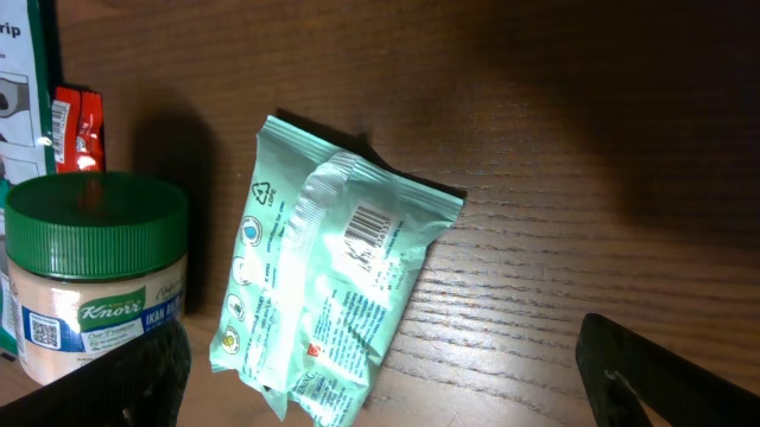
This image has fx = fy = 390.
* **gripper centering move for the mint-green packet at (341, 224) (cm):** left 1.3, up 0.8
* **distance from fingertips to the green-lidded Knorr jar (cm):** 12.3
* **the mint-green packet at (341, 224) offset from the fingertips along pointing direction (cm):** 5.6
